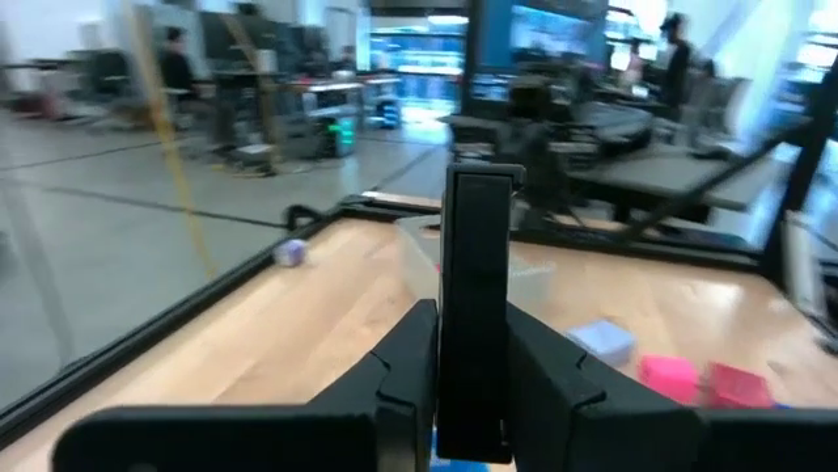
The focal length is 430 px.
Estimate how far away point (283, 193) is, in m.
3.735
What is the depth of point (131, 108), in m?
4.918
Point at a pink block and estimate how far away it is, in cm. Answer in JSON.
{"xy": [668, 373], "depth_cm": 38.8}
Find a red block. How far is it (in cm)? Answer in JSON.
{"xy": [737, 387], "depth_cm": 37.9}
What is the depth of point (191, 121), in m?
4.279
